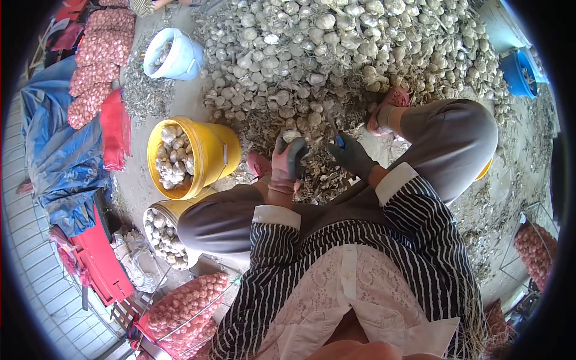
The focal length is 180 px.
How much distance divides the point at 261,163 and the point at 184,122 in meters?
0.34

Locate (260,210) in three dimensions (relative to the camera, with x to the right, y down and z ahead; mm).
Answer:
(-57, 77, 432)

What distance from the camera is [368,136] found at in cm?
65.2

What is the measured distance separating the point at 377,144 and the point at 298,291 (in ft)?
2.04

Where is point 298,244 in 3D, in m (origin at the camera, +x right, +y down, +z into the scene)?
(0.032, 0.159, 0.419)

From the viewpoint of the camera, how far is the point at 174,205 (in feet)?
2.07

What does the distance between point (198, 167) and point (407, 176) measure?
0.56 m

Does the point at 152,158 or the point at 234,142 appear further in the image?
the point at 234,142

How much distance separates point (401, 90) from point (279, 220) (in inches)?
23.87

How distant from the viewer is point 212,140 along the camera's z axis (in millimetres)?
585

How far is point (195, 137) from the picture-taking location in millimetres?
516

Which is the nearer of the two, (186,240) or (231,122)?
(186,240)

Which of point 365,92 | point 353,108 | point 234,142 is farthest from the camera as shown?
point 234,142

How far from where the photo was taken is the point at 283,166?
1.394 ft

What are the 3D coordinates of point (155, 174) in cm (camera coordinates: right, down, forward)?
(-51.5, -1.4, 60.2)

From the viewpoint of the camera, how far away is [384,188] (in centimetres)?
34.5

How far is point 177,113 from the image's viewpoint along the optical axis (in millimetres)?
905

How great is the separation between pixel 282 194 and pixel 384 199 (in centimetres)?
23.5

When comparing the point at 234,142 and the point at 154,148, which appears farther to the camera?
the point at 234,142

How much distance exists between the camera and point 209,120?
2.729ft

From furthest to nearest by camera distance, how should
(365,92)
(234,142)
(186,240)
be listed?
(234,142) → (365,92) → (186,240)

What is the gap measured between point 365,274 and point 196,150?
0.53m

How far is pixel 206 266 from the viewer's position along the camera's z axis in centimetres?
106.8
